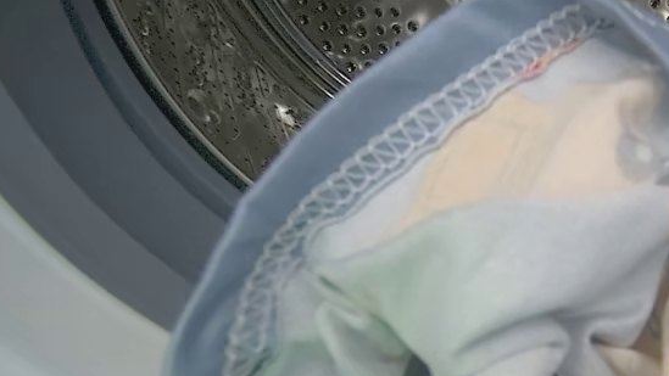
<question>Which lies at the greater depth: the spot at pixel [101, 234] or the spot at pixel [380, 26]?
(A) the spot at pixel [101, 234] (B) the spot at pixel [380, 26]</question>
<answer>(B) the spot at pixel [380, 26]</answer>
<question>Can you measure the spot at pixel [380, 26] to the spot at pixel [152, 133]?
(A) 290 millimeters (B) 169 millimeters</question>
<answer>(A) 290 millimeters</answer>
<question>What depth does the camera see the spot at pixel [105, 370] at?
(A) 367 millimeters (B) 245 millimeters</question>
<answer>(B) 245 millimeters</answer>
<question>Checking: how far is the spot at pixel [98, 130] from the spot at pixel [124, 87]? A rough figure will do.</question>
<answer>28 millimeters</answer>
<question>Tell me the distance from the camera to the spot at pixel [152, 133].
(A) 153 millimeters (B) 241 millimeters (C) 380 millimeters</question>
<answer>(B) 241 millimeters</answer>
